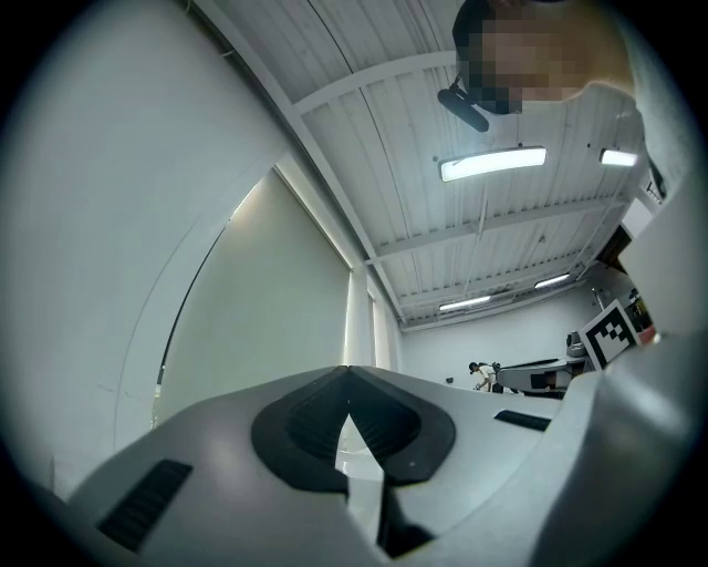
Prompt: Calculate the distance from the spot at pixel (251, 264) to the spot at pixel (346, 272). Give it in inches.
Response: 56.9 inches

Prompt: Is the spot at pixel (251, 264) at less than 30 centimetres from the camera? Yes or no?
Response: No

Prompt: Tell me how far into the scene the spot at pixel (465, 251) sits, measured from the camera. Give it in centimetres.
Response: 247.7 centimetres

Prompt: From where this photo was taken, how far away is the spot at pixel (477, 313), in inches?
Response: 153.4 inches

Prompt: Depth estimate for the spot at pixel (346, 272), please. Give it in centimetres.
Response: 218.5 centimetres

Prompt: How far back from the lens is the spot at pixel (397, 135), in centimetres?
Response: 118.2 centimetres

